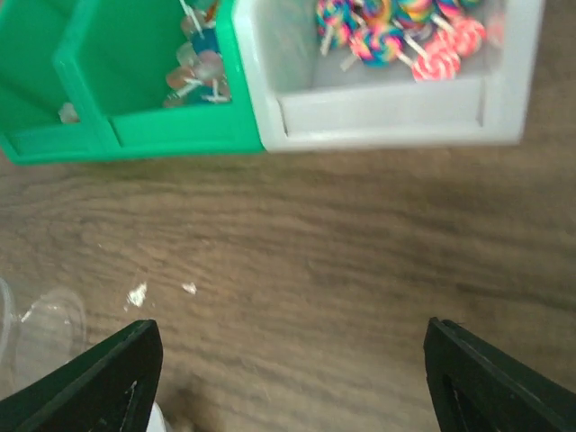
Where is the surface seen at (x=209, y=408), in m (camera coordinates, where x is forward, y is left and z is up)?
(0.189, 0.042, -0.104)

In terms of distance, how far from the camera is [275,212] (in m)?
0.212

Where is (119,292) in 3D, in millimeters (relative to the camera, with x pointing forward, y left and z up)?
(240, 115, -52)

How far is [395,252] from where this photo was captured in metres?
0.177

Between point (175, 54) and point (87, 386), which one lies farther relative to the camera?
point (175, 54)

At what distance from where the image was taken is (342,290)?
18.1 cm

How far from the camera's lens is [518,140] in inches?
6.72

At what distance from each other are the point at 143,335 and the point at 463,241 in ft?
0.474

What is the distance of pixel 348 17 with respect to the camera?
21.9cm

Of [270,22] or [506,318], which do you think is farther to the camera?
[270,22]

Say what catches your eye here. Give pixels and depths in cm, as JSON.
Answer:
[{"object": "white bin", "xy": [387, 112], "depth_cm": 16.1}]

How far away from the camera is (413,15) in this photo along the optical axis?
7.89 inches

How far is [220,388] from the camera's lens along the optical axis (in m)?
0.190

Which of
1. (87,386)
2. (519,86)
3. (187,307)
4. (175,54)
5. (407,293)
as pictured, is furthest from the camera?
(175,54)

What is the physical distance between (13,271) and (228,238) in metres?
0.212

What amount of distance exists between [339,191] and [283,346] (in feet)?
0.295

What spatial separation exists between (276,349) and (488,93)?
0.155 meters

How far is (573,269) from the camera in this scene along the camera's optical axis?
14.6cm
